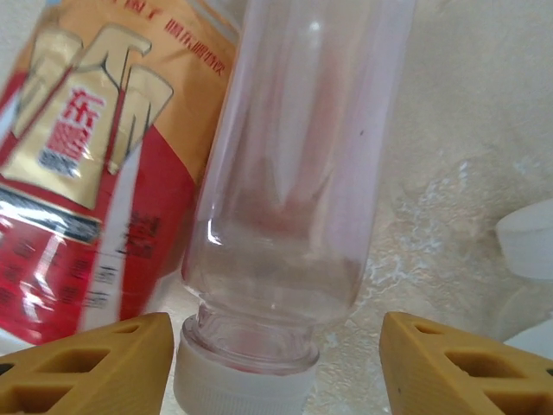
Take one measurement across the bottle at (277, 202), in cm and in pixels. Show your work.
Real size ≈ 4.7 cm
Edge pixels: (202, 188), (371, 220)
Size in pixels = √((371 − 202)² + (220 − 188)²) = 172 px
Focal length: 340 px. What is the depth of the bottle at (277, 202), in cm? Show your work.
Depth = focal length × real size ÷ size in pixels = 340 × 4.7 ÷ 172 = 9.3 cm
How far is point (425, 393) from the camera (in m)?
0.067
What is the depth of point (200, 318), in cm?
9.0
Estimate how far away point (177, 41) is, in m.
0.082
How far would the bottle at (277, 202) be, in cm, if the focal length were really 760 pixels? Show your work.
Depth = focal length × real size ÷ size in pixels = 760 × 4.7 ÷ 172 = 20.8 cm
